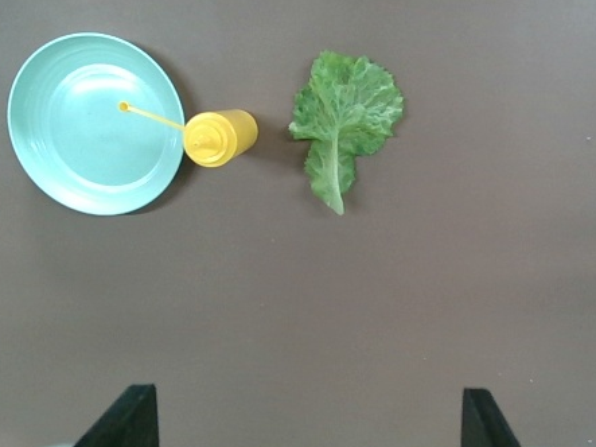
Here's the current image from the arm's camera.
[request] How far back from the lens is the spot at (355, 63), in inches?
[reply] 22.1 in
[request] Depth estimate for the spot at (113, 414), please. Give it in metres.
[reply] 0.136 m
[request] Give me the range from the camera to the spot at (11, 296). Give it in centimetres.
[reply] 68.5 cm
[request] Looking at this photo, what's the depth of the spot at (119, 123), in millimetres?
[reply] 611 mm
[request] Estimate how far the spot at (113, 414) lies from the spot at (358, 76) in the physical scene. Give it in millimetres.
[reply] 488 mm
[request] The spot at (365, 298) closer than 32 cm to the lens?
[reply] no
